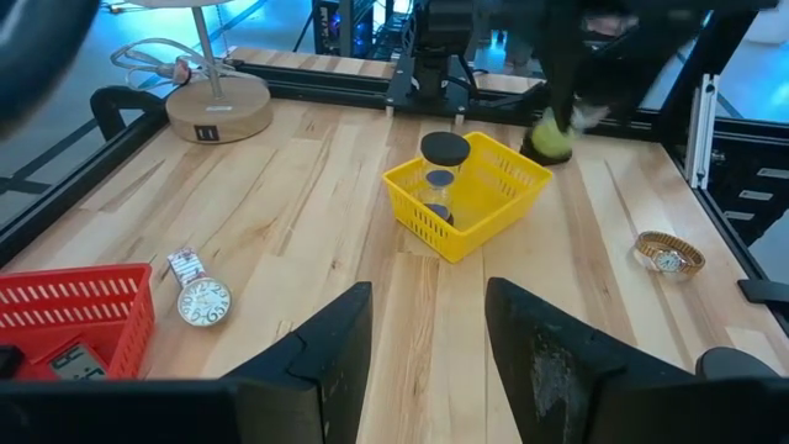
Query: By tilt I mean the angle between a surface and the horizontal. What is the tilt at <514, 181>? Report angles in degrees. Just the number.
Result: 78
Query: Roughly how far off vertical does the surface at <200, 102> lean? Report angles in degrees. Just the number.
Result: 87
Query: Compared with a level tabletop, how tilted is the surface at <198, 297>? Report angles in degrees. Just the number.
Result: 24
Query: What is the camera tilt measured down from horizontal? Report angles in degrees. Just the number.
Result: 43
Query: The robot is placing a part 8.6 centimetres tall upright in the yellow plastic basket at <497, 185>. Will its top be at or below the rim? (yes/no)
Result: no
